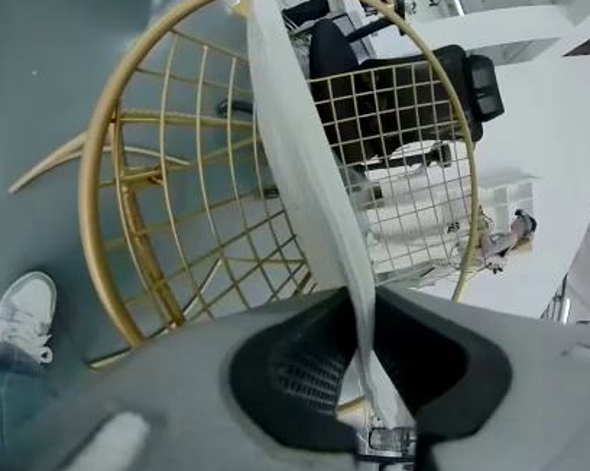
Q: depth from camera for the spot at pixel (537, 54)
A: 84.8 centimeters
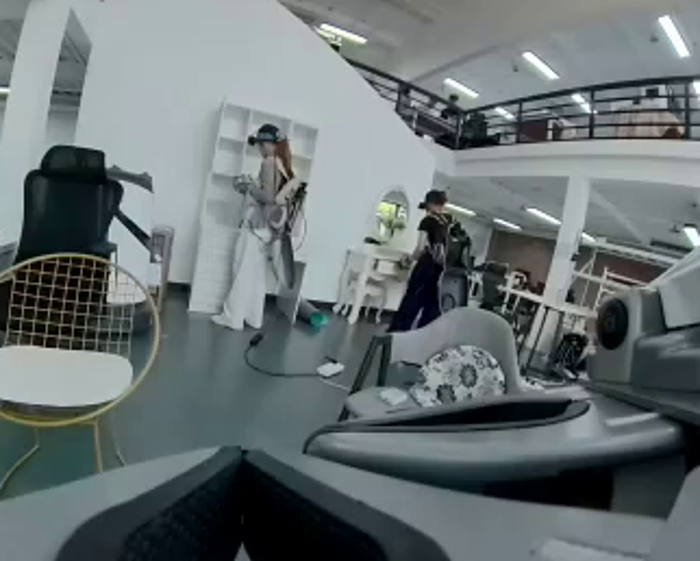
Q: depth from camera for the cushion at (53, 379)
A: 53.3 centimeters
